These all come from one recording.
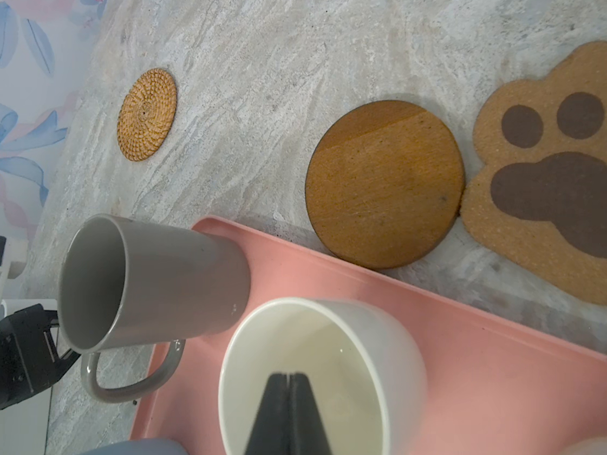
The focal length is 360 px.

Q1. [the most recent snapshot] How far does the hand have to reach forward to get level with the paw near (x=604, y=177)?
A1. roughly 10.2 centimeters

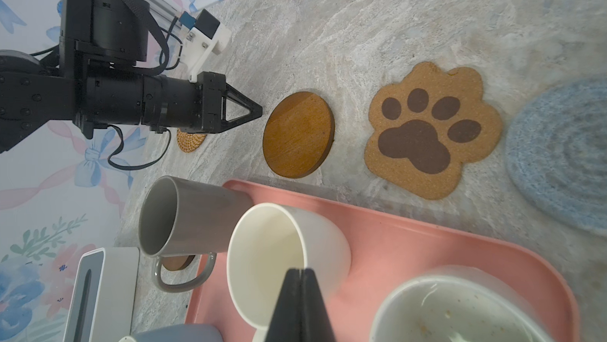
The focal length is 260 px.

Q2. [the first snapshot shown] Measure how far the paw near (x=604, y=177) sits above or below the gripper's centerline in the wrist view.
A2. up: 0.9 centimeters

